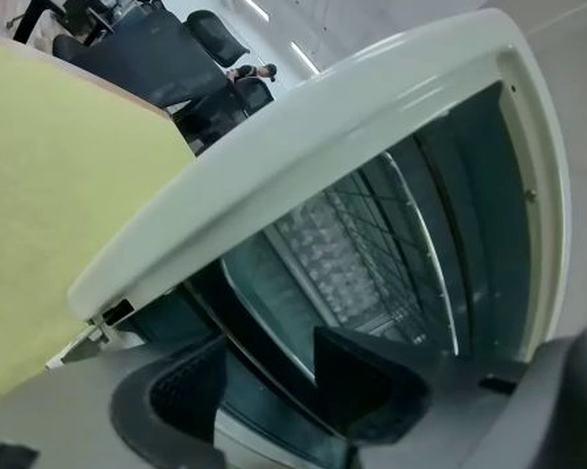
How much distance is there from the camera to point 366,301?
1.164 feet

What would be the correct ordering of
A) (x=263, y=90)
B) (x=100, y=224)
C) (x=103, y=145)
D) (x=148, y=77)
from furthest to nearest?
(x=263, y=90) → (x=148, y=77) → (x=103, y=145) → (x=100, y=224)

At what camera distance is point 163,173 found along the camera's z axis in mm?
255

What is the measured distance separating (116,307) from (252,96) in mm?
1180

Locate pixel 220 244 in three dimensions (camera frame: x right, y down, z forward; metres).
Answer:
(-0.022, 0.003, 0.058)

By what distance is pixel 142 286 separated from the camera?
60mm

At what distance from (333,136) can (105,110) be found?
1.072 ft

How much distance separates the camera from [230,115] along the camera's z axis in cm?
100.3

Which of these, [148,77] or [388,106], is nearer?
[388,106]

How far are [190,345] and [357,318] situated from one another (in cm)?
36.2

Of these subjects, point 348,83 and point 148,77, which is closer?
point 348,83

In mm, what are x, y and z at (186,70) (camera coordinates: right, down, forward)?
(-386, -625, 554)

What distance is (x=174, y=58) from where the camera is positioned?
1.719 feet

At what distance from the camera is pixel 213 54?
62.9 cm

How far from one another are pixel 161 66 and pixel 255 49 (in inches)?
204.42

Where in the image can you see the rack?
[384, 215]

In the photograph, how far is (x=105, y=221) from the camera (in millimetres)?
125

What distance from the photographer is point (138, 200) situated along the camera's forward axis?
177mm
